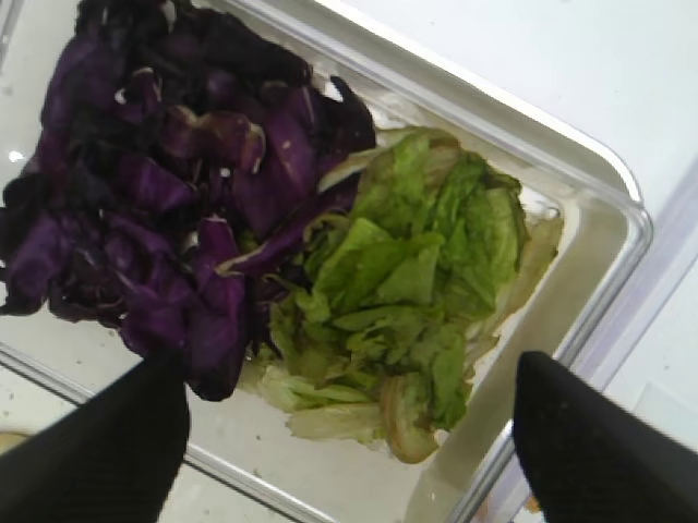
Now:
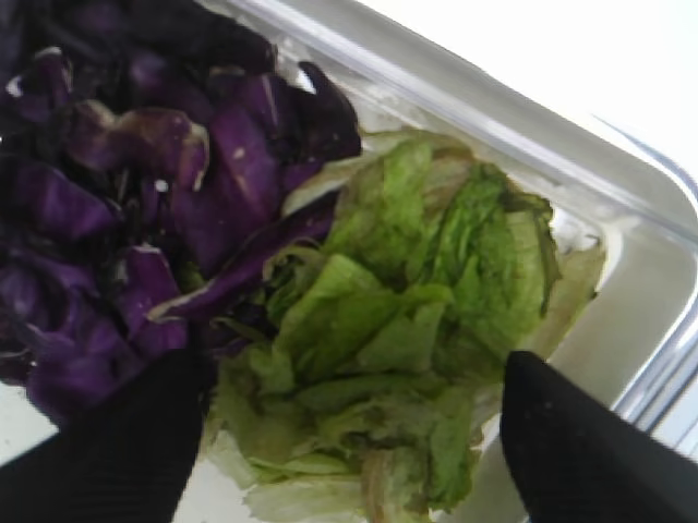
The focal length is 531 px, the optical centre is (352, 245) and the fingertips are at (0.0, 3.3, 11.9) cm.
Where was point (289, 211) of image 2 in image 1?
[323, 189]
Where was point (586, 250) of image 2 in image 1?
[549, 219]
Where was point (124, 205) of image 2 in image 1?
[198, 186]
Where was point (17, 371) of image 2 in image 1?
[112, 318]
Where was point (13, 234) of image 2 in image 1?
[117, 207]
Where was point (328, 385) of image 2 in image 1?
[356, 314]
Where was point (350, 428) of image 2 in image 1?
[371, 352]
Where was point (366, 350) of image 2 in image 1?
[384, 284]
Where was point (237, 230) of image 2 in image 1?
[283, 204]
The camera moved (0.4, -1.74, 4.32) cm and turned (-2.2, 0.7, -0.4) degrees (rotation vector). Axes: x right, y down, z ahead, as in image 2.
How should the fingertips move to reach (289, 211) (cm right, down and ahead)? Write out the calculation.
Same point in image 1: (323, 189)
Lens distortion: small
With the camera's turn undone = (323, 189) rotated by (2.2, -0.7, 0.4) degrees = (317, 168)
Parallax in y = 168 - 211 = -43 px
Pixels from centre = 168 - 245 = -77 px
Depth = (focal length * move down - pixels from centre * move ahead) / parallax = (531 * (-1.74) - (-77) * 4.32) / (-43) = (-923.94 - (-332.64)) / (-43) = -591.3 / (-43) = 13.8 cm
Right of the camera = (x - centre x) * depth / focal length = (289 - 352) * 13.8 / 531 = -1.6 cm
Down from the camera = (y - centre y) * depth / focal length = (211 - 245) * 13.8 / 531 = -0.9 cm
From the fingertips = (right, down, depth) - fingertips = (-1.6, -0.9, 13.8) - (0.0, 3.3, 11.9) = (-1.6, -4.2, 1.9) cm
Would the fingertips close on that exact spot? no
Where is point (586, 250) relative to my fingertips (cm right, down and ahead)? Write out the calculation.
Same point in image 1: (549, 219)
Lens distortion: small
With the camera's turn undone = (549, 219) rotated by (2.2, -0.7, 0.4) degrees = (542, 200)
Parallax in y = 200 - 250 = -50 px
Pixels from centre = 200 - 245 = -45 px
Depth = (focal length * move down - pixels from centre * move ahead) / parallax = (531 * (-1.74) - (-45) * 4.32) / (-50) = (-923.94 - (-194.4)) / (-50) = -729.54 / (-50) = 14.6 cm
Right of the camera = (x - centre x) * depth / focal length = (586 - 352) * 14.6 / 531 = 6.4 cm
Down from the camera = (y - centre y) * depth / focal length = (250 - 245) * 14.6 / 531 = 0.1 cm
From the fingertips = (right, down, depth) - fingertips = (6.4, 0.1, 14.6) - (0.0, 3.3, 11.9) = (6.4, -3.2, 2.7) cm
Would the fingertips close on that exact spot? no
